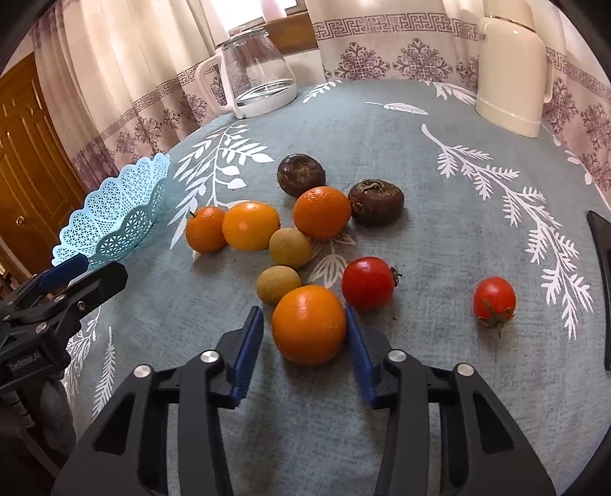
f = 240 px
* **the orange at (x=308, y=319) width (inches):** 1.4
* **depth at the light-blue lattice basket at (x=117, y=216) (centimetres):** 28.4
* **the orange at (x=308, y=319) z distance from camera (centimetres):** 10.1
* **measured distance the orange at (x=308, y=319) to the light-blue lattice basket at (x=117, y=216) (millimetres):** 360
